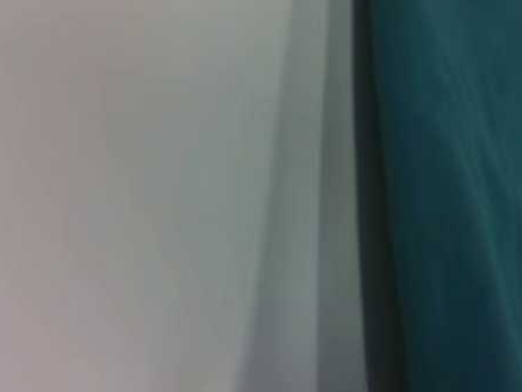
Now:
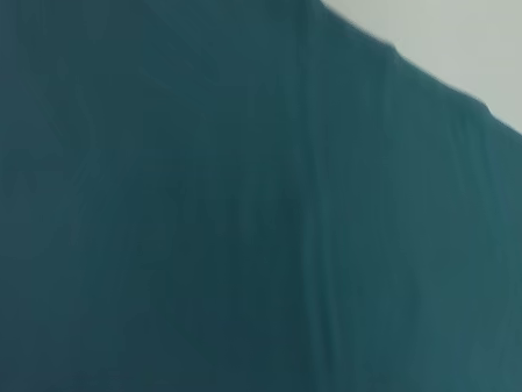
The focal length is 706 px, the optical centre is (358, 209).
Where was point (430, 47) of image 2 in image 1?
out of view
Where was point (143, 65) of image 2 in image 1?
out of view
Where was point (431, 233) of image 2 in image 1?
out of view
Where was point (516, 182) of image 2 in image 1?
out of view
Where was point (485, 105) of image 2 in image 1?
out of view
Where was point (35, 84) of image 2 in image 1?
out of view
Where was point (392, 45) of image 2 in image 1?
out of view
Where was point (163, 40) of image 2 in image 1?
out of view
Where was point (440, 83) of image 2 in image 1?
out of view
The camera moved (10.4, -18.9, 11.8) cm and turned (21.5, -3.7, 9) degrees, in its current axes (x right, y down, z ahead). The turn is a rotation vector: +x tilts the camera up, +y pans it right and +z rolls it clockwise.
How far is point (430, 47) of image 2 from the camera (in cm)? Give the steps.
In image 1: out of view, so can't triangulate
Depth by eye ≈ 58.4 cm
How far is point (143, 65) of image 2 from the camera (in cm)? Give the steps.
In image 1: out of view, so can't triangulate
Depth by eye ≈ 33.7 cm
